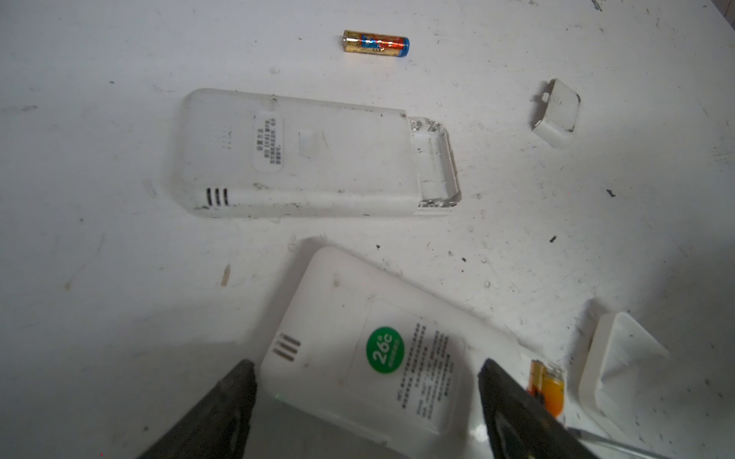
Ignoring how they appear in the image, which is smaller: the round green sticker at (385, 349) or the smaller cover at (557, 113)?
The round green sticker.
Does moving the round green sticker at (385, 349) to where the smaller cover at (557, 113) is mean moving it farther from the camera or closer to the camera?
Farther.
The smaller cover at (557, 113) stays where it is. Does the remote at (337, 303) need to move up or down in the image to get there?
Up.
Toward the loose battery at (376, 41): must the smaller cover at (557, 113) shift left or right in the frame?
Left.
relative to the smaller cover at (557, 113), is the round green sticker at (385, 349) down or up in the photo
Down.
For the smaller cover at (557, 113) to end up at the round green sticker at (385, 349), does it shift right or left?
Left.
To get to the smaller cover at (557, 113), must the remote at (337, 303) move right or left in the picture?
Right.
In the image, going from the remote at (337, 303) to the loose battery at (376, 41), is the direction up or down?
Up.
